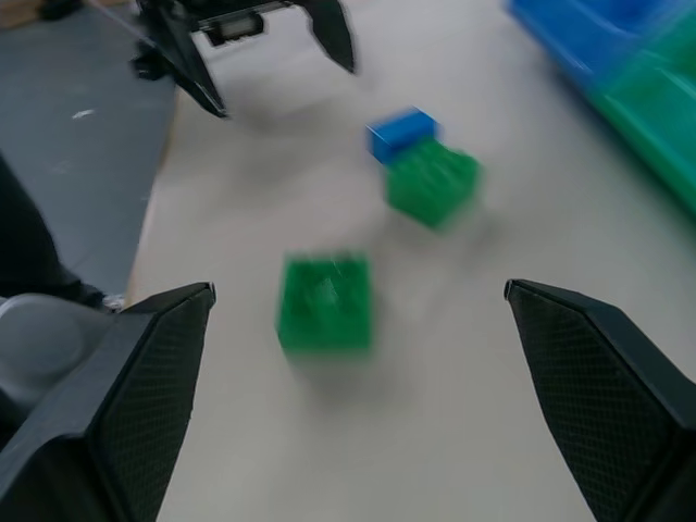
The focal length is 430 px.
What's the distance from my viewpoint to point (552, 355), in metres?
0.083
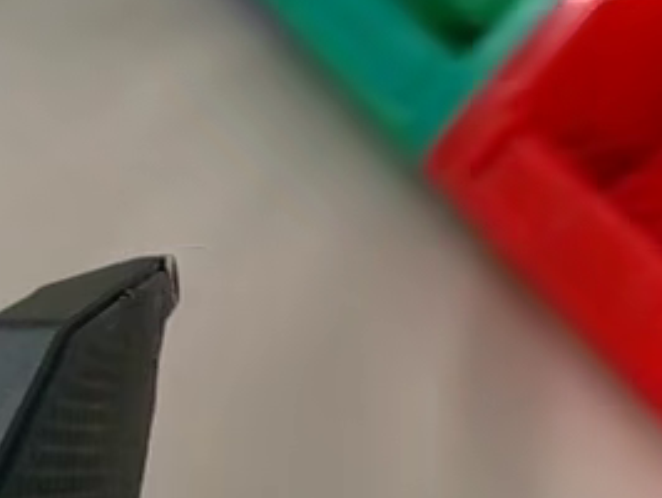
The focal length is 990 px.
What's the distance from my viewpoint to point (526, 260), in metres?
0.250
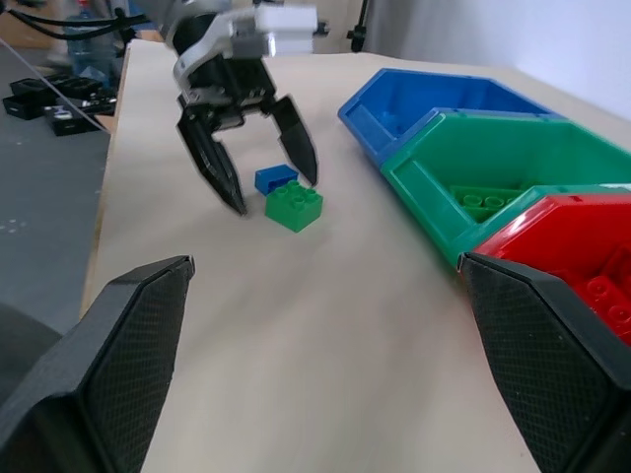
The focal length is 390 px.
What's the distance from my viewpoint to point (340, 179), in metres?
0.353
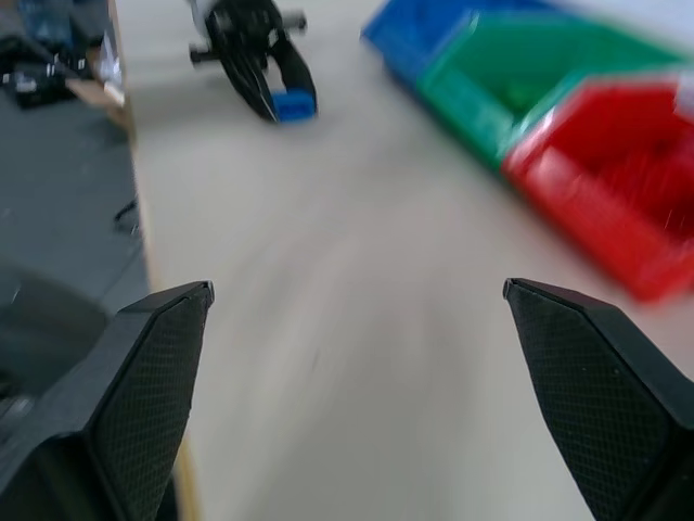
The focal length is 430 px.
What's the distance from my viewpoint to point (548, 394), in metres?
0.083
